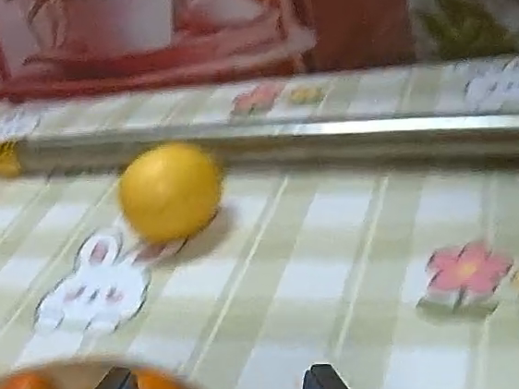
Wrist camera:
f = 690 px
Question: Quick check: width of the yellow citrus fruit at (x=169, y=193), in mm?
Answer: It's about 62 mm across.

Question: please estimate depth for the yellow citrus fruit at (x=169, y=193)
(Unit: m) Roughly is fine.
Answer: About 0.39 m from the camera.

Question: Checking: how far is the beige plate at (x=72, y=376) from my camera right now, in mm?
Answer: 306 mm, roughly.

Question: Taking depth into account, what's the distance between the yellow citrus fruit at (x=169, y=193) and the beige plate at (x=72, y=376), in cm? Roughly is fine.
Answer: Roughly 13 cm in a straight line.

